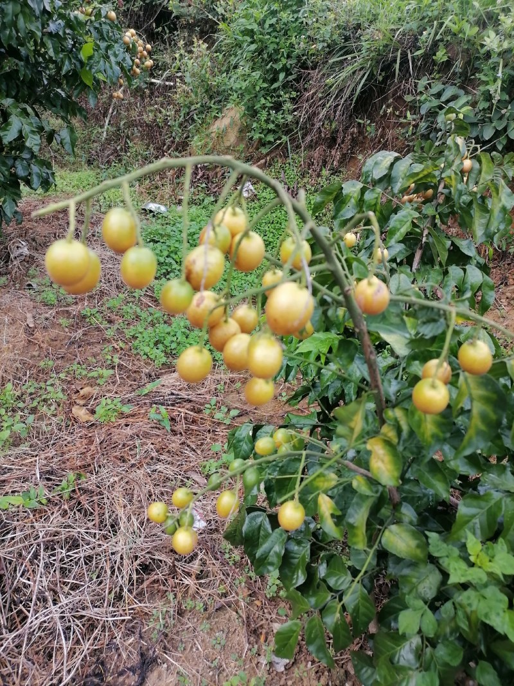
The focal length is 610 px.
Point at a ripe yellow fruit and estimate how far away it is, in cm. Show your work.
Position in the image: (288, 308)
Endpoints: (277, 334), (299, 285)
Apparent span = √((299 - 277)² + (334 - 285)²) = 54 px
Physical span ≈ 2.5 cm
Depth = focal length · physical span / apparent span = 610 · 2.5 / 54 = 28.2 cm
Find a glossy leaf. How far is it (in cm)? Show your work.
Position in the image: (482, 413)
Endpoints: (474, 451), (489, 376)
Apparent span = √((489 - 474)² + (451 - 376)²) = 76 px
Physical span ≈ 4.5 cm
Depth = focal length · physical span / apparent span = 610 · 4.5 / 76 = 36.1 cm
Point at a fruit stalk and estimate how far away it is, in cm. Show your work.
Position in the image: (186, 215)
Endpoints: (184, 279), (187, 164)
Apparent span = √((187 - 184)² + (279 - 164)²) = 115 px
Physical span ≈ 5.4 cm
Depth = focal length · physical span / apparent span = 610 · 5.4 / 115 = 28.6 cm
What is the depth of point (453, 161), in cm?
53.1
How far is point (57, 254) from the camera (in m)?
0.284
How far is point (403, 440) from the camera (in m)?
0.384
